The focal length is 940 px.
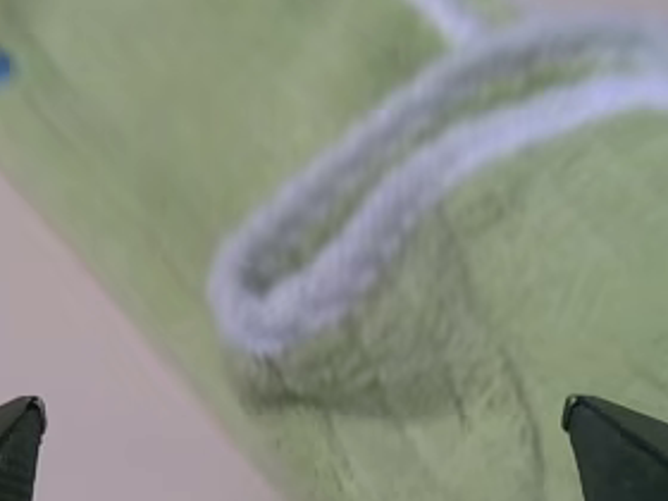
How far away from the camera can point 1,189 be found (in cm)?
24.6

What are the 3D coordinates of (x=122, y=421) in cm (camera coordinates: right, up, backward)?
(-5.1, -4.1, -22.0)

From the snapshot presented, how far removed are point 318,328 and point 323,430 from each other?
24mm

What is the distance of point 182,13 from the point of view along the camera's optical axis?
10.15 inches

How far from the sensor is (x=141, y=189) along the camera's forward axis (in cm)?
24.2

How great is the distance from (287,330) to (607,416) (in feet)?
0.333

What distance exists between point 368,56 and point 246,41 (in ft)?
0.107

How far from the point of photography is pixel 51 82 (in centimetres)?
25.6

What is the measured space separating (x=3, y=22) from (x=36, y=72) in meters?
0.020

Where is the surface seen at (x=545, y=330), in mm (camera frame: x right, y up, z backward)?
(46, -18, -211)

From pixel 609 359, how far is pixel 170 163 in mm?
116

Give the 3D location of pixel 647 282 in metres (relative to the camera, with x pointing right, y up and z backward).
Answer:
(0.067, -0.008, -0.213)

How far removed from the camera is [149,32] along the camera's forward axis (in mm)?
257

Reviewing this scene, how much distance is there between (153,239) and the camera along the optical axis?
0.774ft

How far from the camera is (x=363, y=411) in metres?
0.213

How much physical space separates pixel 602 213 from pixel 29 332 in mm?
139

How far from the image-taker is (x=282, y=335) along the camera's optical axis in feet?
0.694

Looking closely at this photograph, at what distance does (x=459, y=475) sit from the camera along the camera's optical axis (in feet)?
0.671
